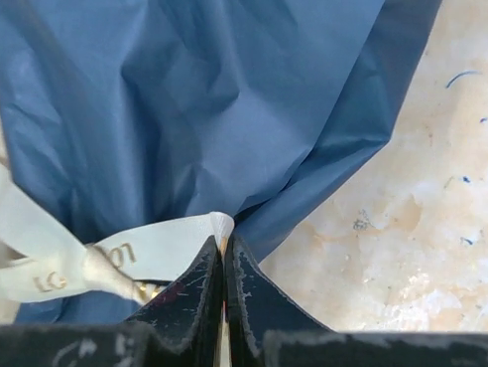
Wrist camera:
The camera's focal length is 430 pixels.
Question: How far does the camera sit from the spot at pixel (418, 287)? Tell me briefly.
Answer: It's roughly 238 millimetres from the lens.

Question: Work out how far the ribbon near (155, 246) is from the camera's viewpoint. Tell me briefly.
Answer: Its depth is about 181 millimetres.

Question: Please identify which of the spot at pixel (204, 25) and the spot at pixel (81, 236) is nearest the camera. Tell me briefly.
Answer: The spot at pixel (204, 25) is closer.

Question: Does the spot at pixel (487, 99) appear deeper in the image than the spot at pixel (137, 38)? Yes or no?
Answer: Yes.

